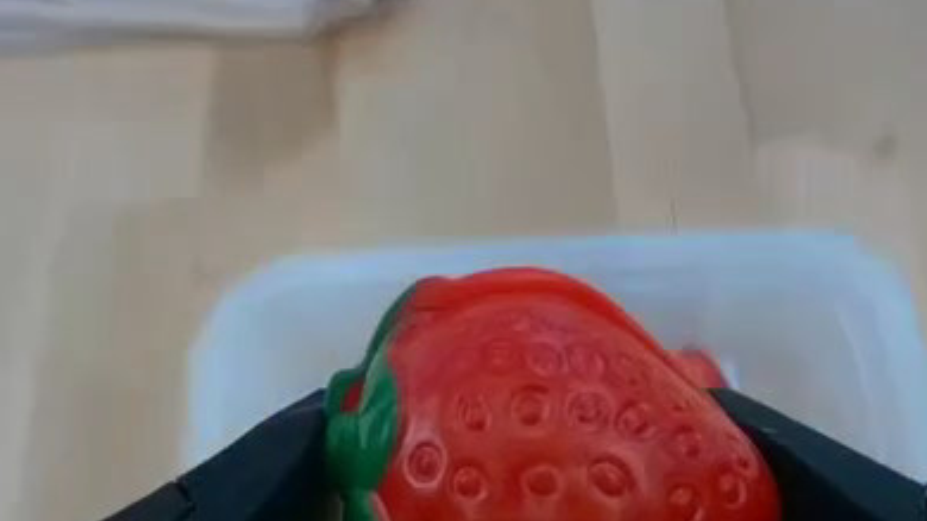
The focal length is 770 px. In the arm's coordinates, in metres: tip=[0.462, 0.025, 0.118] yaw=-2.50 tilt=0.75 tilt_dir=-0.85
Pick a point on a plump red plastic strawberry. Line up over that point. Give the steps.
Plump red plastic strawberry: at (550, 479)
Going straight down, the gripper lands at: (532, 425)
Error right in the picture: about 0.001 m
Error up in the picture: about -0.013 m
Picture right, in the arm's axes = (cos(yaw), sin(yaw)) = (cos(-2.50), sin(-2.50)) = (-0.801, -0.598)
Picture up, in the arm's axes = (-sin(yaw), cos(yaw)) = (0.598, -0.801)
Move = error right * picture right + error up * picture up = 0.001 * (-0.801, -0.598) + (-0.013) * (0.598, -0.801) = (-0.009, 0.010) m
New position = tip + move = (0.462, 0.025) + (-0.009, 0.010) = (0.453, 0.035) m
Distance to move = sqrt((-0.009)^2 + 0.010^2) = 0.013 m
Lined up before moving (within 0.02 m)? 0.013 < 0.02, so yes
